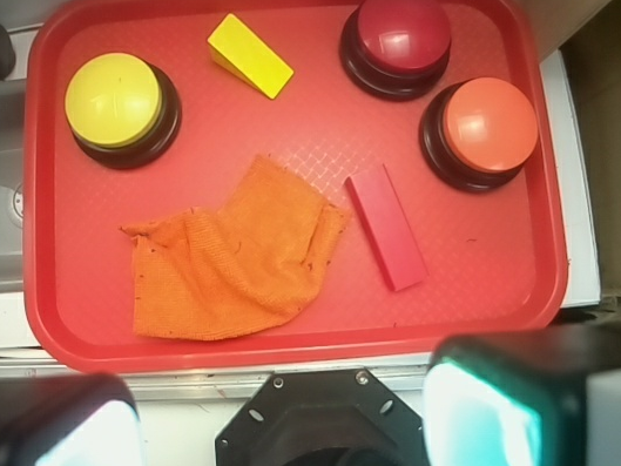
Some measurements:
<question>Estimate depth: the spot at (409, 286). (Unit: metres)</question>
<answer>0.300</answer>
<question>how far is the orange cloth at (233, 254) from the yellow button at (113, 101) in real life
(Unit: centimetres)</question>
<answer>13.8</answer>
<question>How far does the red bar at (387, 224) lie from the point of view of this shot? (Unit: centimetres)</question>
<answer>29.5</answer>
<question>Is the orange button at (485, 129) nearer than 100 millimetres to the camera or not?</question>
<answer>No</answer>
